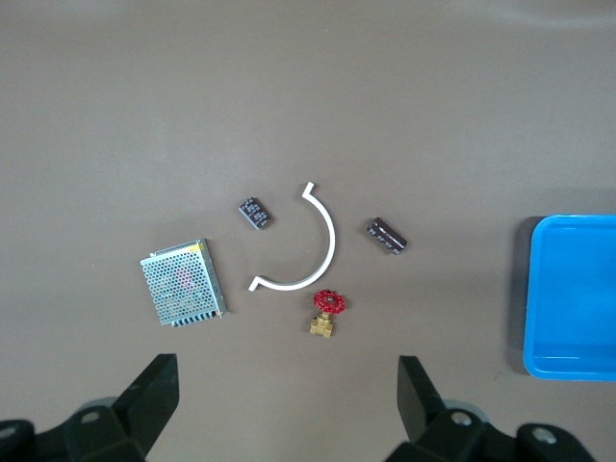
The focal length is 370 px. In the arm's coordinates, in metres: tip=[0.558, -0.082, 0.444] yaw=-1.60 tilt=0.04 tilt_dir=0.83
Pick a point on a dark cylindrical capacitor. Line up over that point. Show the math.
Dark cylindrical capacitor: at (386, 234)
Spot straight below the gripper: (313, 255)
Gap right in the image ≈ 0.116 m
Gap up in the image ≈ 0.035 m
Image right, in the arm's axes = (cos(yaw), sin(yaw)) = (cos(-1.60), sin(-1.60)) = (-0.029, -1.000)
Image up, in the arm's axes = (-sin(yaw), cos(yaw)) = (1.000, -0.029)
Move = gap right × image right + gap up × image up = 0.116 × (-0.029, -1.000) + 0.035 × (1.000, -0.029) = (0.032, -0.117) m
New position = tip + move = (0.558, -0.082) + (0.032, -0.117) = (0.590, -0.199) m
Length of the move = √(0.032² + (-0.117)²) = 0.121 m
Lined up before the move (within 0.02 m)? 0.121 ≥ 0.02, so no
